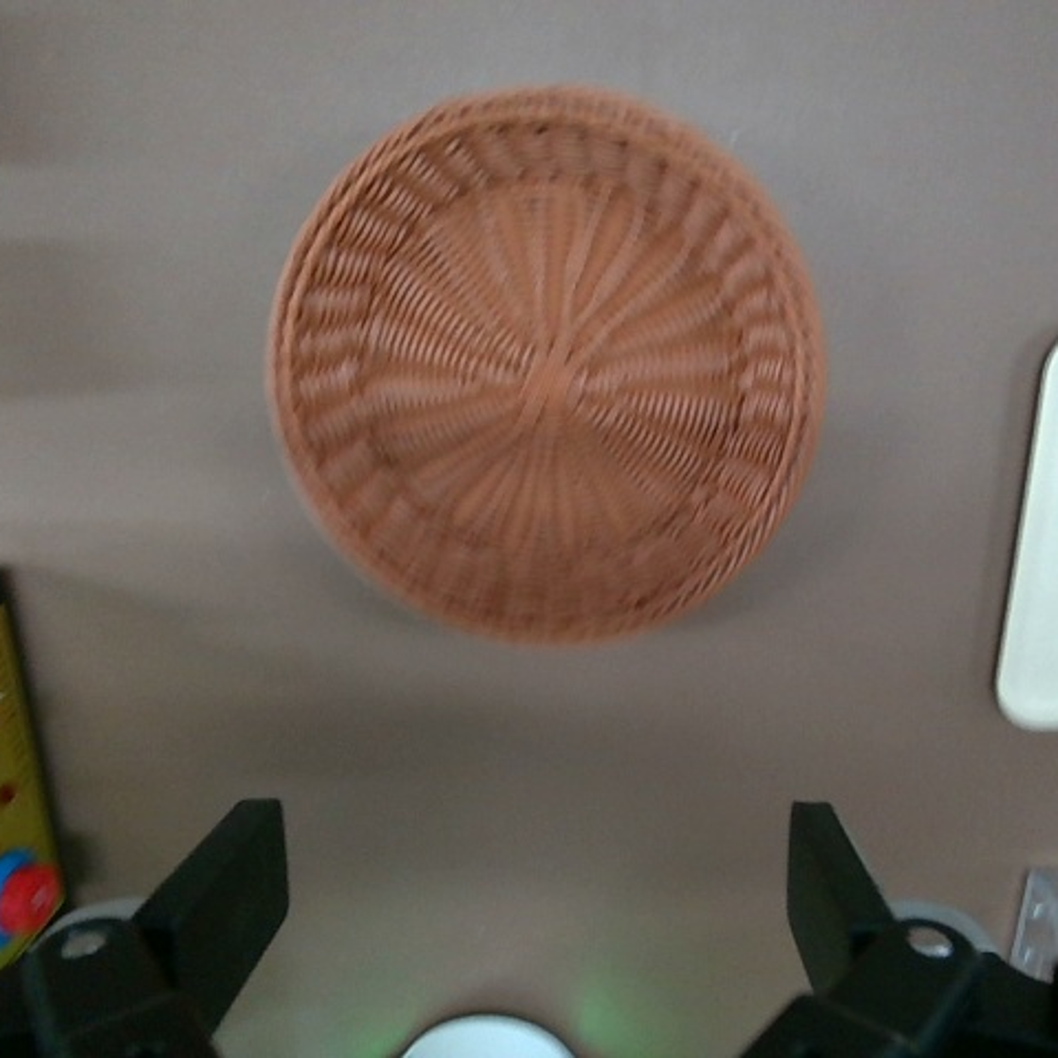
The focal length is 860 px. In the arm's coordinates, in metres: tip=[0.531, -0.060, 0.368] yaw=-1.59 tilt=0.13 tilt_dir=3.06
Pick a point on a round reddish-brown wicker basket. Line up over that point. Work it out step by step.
Round reddish-brown wicker basket: at (549, 362)
Spot straight below the gripper: (588, 452)
Gap right in the image: about -0.021 m
Gap up in the image: about 0.053 m
Image right, in the arm's axes = (cos(yaw), sin(yaw)) = (cos(-1.59), sin(-1.59)) = (-0.019, -1.000)
Image up, in the arm's axes = (-sin(yaw), cos(yaw)) = (1.000, -0.019)
Move = gap right * image right + gap up * image up = -0.021 * (-0.019, -1.000) + 0.053 * (1.000, -0.019) = (0.053, 0.020) m
New position = tip + move = (0.531, -0.060) + (0.053, 0.020) = (0.584, -0.040) m
Length of the move = sqrt(0.053^2 + 0.020^2) = 0.057 m
Already lined up (within 0.02 m)? 0.057 >= 0.02, so no
